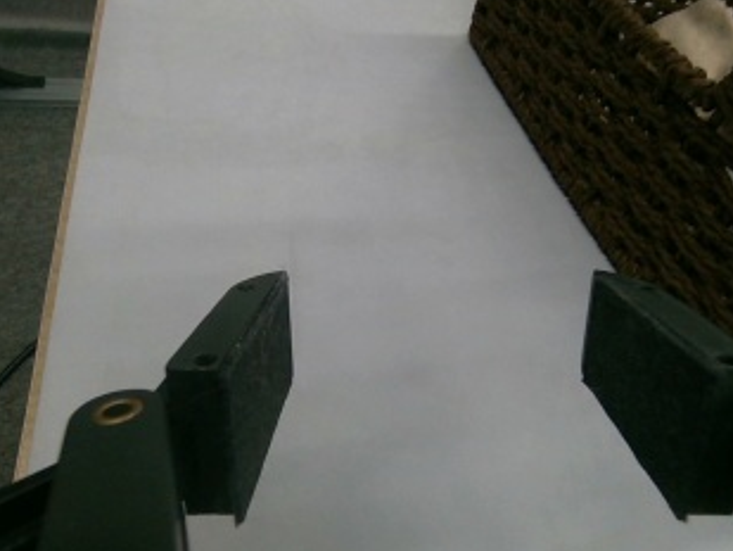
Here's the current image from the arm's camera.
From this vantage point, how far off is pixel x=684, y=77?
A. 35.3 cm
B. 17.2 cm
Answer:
B.
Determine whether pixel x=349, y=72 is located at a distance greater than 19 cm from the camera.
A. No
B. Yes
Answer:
B.
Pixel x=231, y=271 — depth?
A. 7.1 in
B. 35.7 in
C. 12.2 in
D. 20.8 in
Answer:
A.
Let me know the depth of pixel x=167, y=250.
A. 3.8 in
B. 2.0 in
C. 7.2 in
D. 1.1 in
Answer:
C.
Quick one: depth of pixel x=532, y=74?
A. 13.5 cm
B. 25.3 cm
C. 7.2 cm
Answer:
B.
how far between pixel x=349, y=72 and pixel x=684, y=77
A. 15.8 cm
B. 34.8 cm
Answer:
A.
